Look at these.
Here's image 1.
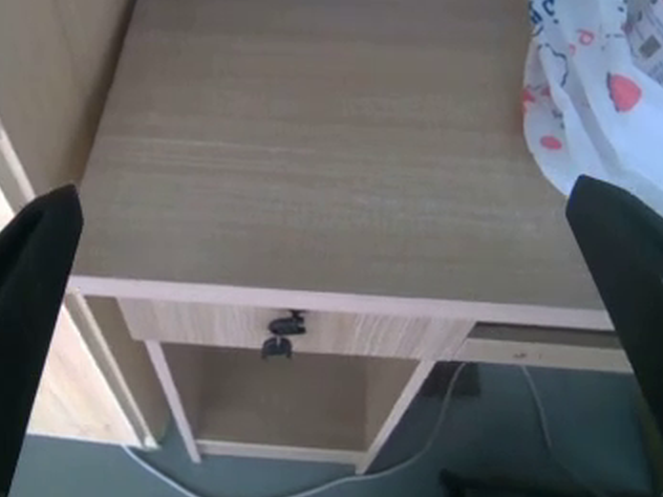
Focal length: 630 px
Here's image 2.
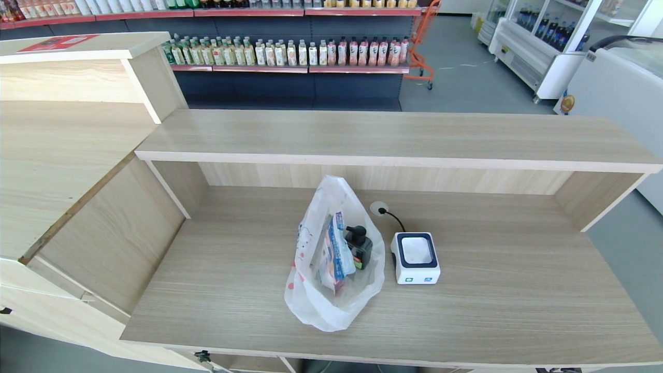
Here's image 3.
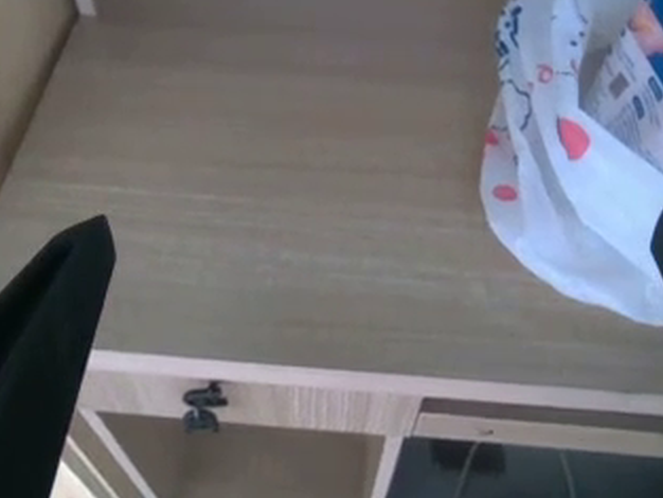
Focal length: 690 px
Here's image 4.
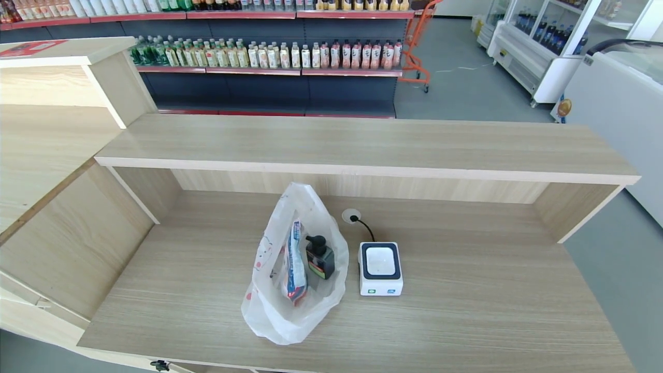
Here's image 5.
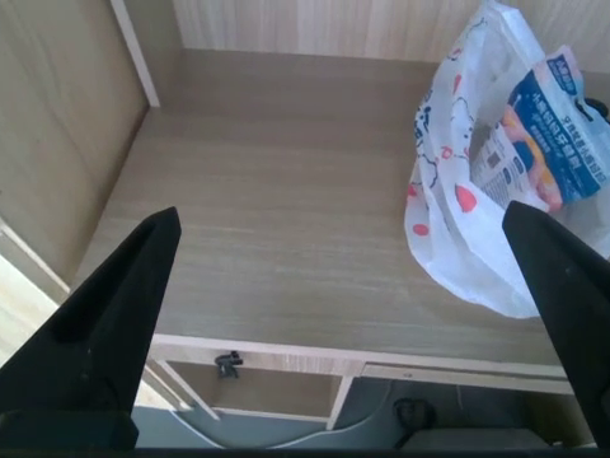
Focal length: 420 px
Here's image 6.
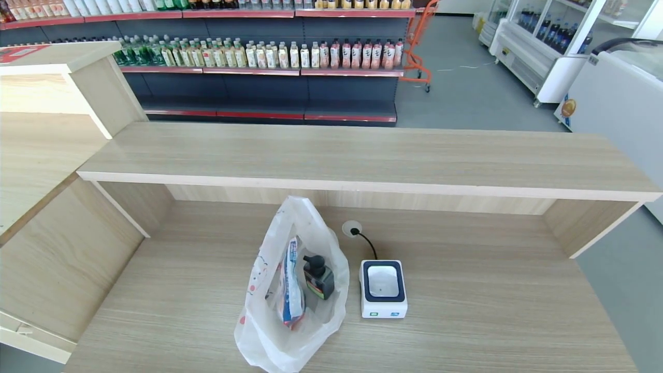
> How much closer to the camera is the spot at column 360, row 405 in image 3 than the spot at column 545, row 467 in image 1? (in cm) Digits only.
58.9
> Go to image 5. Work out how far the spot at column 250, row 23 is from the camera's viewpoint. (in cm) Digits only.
61.4
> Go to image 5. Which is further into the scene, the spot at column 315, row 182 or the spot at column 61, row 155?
spot at column 315, row 182
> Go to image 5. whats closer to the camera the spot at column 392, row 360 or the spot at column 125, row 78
spot at column 392, row 360
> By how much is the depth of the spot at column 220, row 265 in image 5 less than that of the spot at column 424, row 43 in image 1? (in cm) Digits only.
14.6
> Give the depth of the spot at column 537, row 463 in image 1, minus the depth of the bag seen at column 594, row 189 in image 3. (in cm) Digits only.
66.9
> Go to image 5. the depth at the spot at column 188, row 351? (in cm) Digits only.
47.1
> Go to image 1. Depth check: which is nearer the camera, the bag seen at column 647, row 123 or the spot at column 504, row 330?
bag seen at column 647, row 123
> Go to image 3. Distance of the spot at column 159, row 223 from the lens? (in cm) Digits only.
47.9
